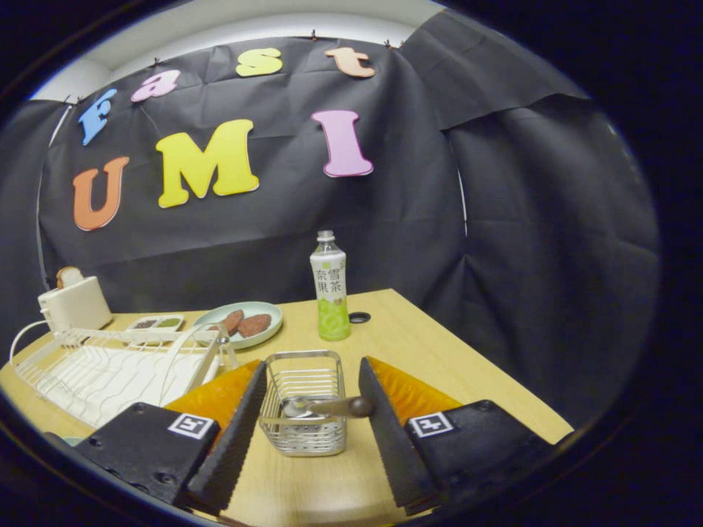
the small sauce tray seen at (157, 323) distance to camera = 41.3 centimeters
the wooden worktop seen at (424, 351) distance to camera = 33.0 centimeters
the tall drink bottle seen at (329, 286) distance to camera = 37.3 centimeters
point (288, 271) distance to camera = 68.2 centimeters
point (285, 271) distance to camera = 67.9 centimeters
